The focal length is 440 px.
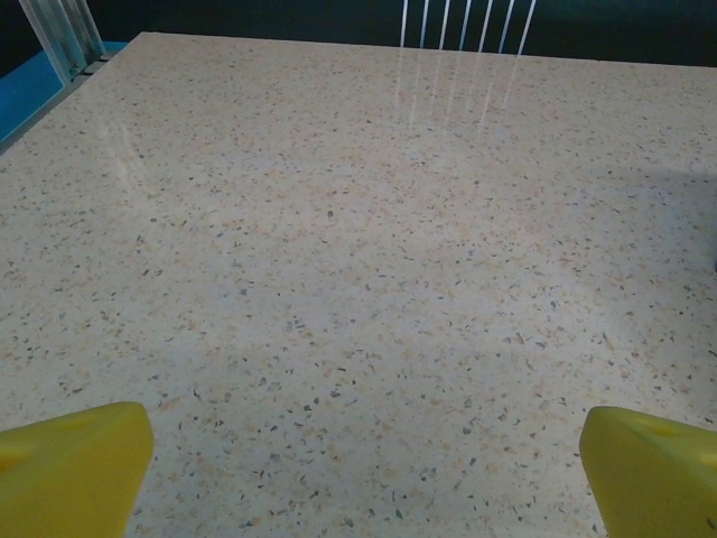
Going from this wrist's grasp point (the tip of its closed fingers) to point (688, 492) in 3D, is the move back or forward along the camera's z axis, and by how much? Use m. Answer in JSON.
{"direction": "back", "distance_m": 0.029}

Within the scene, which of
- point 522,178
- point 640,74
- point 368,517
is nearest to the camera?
point 368,517

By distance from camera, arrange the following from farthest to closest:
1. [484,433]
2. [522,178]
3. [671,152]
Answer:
1. [671,152]
2. [522,178]
3. [484,433]

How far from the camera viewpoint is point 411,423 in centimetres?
17.0

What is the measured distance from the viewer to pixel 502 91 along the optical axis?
35.6cm

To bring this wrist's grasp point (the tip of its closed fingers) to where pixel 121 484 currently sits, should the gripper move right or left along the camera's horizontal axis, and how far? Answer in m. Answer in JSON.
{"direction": "left", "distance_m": 0.047}

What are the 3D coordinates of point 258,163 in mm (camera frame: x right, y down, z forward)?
(-65, -68, 283)

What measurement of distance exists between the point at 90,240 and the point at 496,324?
0.215 metres

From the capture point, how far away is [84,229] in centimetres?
23.9

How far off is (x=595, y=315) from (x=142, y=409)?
196 mm

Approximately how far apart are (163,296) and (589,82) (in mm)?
377

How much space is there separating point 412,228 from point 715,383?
6.04 inches

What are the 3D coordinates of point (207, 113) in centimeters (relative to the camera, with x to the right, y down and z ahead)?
(-11.3, -11.6, 32.4)

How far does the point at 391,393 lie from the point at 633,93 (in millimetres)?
344

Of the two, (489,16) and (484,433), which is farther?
(489,16)

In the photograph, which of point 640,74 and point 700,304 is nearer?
point 700,304

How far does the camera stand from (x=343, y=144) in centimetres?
30.0

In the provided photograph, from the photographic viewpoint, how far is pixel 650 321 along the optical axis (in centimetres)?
20.4

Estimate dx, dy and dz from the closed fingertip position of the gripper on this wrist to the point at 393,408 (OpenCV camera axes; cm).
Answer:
(1.3, 2.2, 8.1)

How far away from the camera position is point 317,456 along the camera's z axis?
0.161 meters

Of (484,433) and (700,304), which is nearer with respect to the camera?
(484,433)

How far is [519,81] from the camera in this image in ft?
1.209

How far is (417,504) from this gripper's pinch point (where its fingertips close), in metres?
0.077

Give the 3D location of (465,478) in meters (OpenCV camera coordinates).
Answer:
(0.039, 0.076, 0.156)

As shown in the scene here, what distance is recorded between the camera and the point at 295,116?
1.063ft

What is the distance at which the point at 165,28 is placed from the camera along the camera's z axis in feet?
1.392

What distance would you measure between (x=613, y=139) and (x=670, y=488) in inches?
12.03
